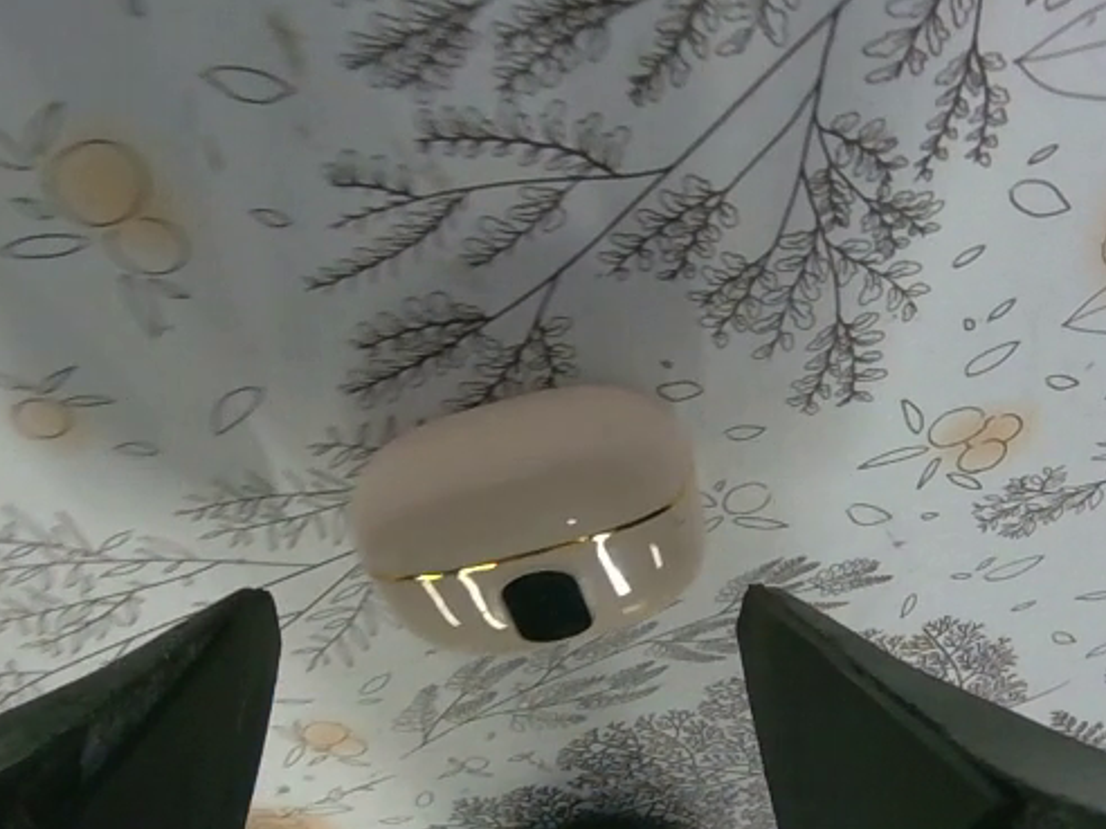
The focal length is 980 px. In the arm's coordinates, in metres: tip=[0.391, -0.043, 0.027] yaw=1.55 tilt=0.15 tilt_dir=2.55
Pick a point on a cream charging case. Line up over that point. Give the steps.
Cream charging case: pixel (527, 504)
Spot straight below the gripper: (507, 606)
Gap right in the image ≈ 0.004 m
Gap up in the image ≈ 0.019 m
Image right, in the arm's axes = (cos(yaw), sin(yaw)) = (cos(1.55), sin(1.55)) = (0.021, 1.000)
Image up, in the arm's axes = (-sin(yaw), cos(yaw)) = (-1.000, 0.021)
Move = gap right * image right + gap up * image up = 0.004 * (0.021, 1.000) + 0.019 * (-1.000, 0.021) = (-0.019, 0.004) m
Goal = tip + move = (0.391, -0.043) + (-0.019, 0.004) = (0.372, -0.039) m
Length of the move = sqrt((-0.019)^2 + 0.004^2) = 0.019 m
Lined up before moving (within 0.02 m)? 0.019 < 0.02, so yes
